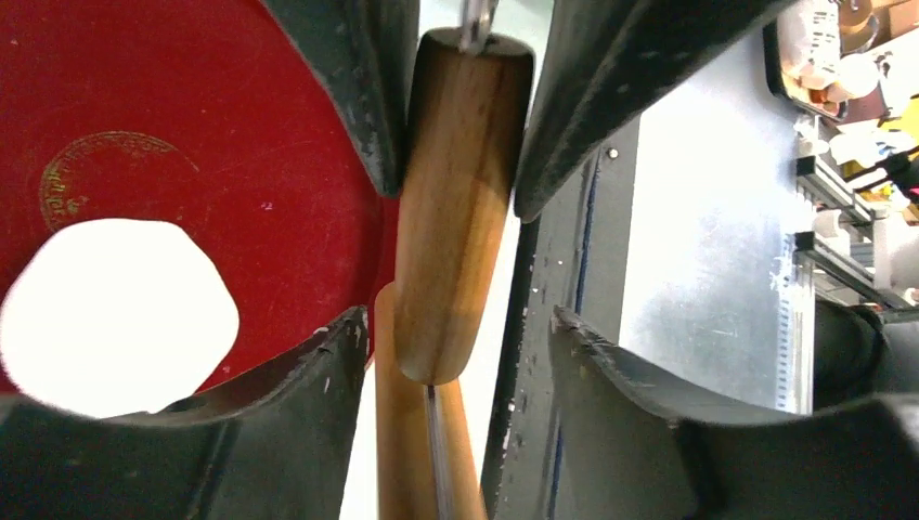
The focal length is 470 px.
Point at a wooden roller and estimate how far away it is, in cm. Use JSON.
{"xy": [470, 89], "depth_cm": 8.2}
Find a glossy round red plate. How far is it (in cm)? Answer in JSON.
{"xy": [170, 119], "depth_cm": 24.8}
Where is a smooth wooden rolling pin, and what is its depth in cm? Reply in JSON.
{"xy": [406, 498], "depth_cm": 11.2}
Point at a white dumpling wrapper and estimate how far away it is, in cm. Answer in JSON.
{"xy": [119, 314], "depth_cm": 22.7}
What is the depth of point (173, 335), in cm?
24.0
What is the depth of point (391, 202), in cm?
31.8
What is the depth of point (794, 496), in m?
0.044
